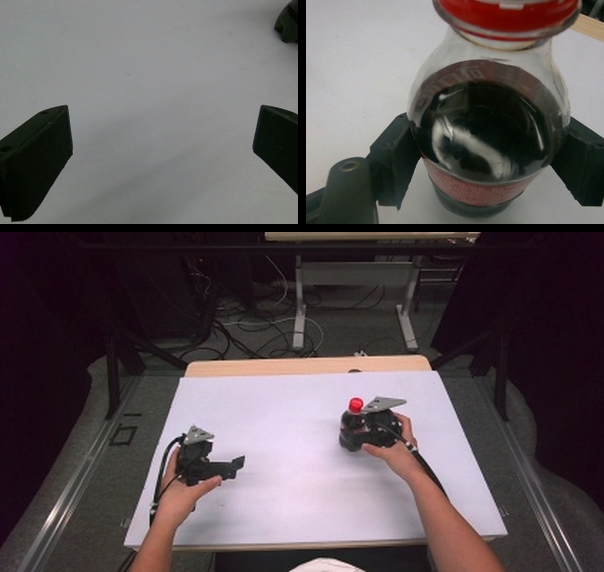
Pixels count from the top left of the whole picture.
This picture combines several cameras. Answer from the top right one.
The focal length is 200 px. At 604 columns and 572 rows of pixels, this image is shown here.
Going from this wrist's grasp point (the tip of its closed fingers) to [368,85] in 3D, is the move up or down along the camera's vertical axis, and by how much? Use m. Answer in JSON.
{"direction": "up", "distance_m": 0.036}

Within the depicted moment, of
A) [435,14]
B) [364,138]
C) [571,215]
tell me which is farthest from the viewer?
[435,14]

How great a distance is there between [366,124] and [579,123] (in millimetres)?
176

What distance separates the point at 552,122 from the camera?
0.072 meters

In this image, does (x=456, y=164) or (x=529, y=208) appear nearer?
(x=456, y=164)

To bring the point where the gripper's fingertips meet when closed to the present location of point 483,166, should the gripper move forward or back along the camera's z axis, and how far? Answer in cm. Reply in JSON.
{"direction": "back", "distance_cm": 4.1}

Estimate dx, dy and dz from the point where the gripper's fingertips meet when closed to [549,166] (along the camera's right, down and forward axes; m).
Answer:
(0.066, 0.039, 0.055)

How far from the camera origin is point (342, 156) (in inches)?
6.96

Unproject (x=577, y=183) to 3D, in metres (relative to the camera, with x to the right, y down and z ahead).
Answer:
(0.048, 0.028, 0.077)

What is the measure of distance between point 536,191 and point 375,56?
23.0 centimetres

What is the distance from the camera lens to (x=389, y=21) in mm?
299

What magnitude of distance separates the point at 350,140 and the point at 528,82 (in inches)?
6.76

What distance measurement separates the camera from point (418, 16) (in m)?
0.307

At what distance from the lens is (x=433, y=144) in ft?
0.244

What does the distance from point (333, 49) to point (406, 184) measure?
0.247m

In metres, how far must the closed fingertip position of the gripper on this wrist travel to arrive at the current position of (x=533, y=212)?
0.089

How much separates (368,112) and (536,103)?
0.177 metres

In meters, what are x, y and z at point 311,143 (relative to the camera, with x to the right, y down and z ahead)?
(-0.128, 0.028, 0.185)

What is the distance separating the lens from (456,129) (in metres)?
0.070

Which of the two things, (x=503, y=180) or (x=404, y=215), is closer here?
(x=503, y=180)

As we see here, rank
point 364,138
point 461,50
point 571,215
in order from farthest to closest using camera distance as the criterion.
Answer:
point 364,138, point 571,215, point 461,50

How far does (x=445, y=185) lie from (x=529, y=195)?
0.097 m

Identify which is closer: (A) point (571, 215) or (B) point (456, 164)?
(B) point (456, 164)

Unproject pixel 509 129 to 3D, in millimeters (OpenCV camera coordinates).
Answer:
(19, 6, 68)

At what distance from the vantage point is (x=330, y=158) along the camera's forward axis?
176 millimetres

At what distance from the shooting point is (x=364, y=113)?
203mm

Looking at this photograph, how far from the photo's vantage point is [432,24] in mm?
293
